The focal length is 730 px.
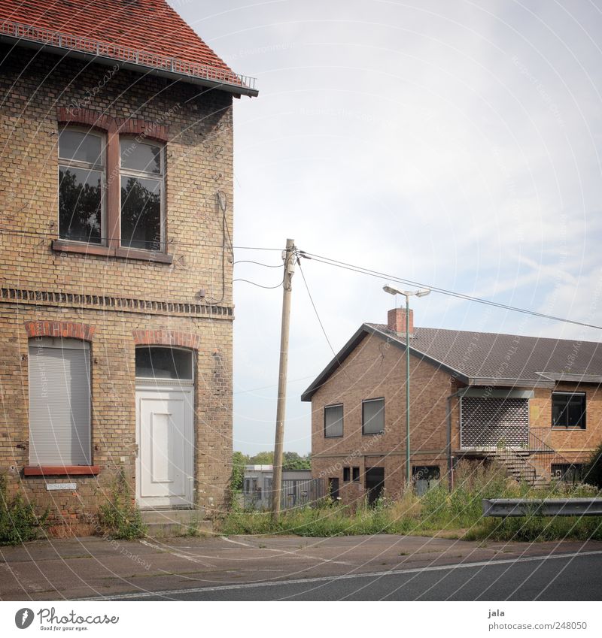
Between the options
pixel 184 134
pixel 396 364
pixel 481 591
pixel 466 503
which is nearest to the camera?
pixel 481 591

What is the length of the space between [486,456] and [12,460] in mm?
19744

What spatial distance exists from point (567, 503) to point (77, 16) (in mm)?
10525

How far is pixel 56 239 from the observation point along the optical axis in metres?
10.2

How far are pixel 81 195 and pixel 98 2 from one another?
148 inches

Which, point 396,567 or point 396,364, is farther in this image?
point 396,364

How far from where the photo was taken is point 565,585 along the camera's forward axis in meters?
7.14

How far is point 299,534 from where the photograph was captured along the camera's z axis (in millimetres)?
12281

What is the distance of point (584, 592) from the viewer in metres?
6.73

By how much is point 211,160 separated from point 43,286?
333 cm

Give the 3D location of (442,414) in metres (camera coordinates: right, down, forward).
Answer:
(5.32, 3.58, 27.56)

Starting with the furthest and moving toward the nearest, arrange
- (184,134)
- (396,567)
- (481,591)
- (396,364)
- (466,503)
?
(396,364) > (466,503) > (184,134) > (396,567) > (481,591)

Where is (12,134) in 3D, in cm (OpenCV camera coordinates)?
(-415, -265, 1055)

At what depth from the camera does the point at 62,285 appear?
34.1 ft

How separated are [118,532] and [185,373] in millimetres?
2562

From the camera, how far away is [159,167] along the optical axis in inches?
457

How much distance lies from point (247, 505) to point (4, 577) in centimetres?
574

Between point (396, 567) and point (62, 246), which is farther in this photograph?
point (62, 246)

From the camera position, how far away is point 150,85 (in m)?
11.8

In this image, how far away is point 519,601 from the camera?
593 cm

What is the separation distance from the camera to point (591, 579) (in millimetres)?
7523

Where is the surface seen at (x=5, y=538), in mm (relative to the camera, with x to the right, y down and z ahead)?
(-3975, 2958, 9891)

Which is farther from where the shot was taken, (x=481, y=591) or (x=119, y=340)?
(x=119, y=340)
